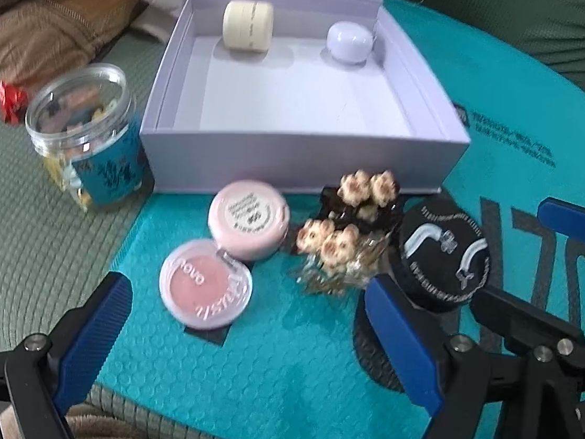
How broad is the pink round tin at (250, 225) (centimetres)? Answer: 4.9 centimetres, roughly.
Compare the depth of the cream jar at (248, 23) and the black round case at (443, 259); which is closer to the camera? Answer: The black round case, I think.
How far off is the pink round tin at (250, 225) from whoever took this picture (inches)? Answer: I'd say 7.3 inches.
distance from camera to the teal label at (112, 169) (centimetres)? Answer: Roughly 19.1 centimetres.
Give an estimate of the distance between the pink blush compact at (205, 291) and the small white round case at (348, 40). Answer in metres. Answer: 0.264 metres or so.
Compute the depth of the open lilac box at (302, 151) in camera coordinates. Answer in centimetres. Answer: Its depth is about 19.1 centimetres.
